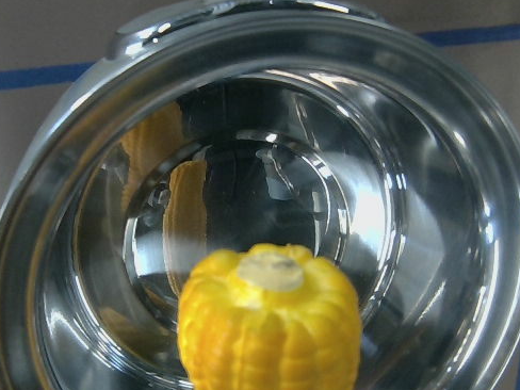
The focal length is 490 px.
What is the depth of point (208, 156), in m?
0.273
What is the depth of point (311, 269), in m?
0.122
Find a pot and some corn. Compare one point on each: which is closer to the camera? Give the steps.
Pot: pixel (247, 118), depth ≈ 26.7 cm
Corn: pixel (269, 319), depth ≈ 10.9 cm
Compare the depths: 10.9 < 26.7
Closer: corn
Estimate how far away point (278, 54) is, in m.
0.181
